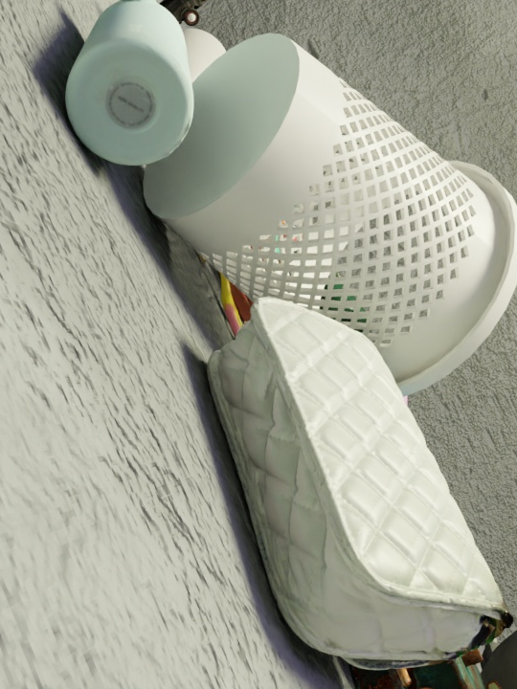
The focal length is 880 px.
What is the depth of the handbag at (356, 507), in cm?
47.7
